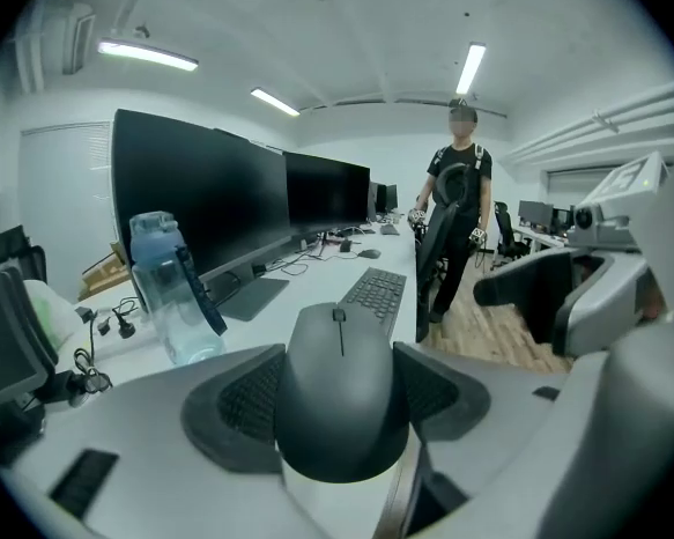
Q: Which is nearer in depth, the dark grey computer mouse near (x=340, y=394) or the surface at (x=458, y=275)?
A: The dark grey computer mouse near (x=340, y=394)
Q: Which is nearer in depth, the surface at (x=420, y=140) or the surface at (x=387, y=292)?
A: The surface at (x=387, y=292)
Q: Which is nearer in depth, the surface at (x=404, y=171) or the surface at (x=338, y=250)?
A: The surface at (x=338, y=250)
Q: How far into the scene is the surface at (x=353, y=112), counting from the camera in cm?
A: 313 cm
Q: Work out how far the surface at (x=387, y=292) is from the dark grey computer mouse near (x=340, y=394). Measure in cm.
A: 41 cm
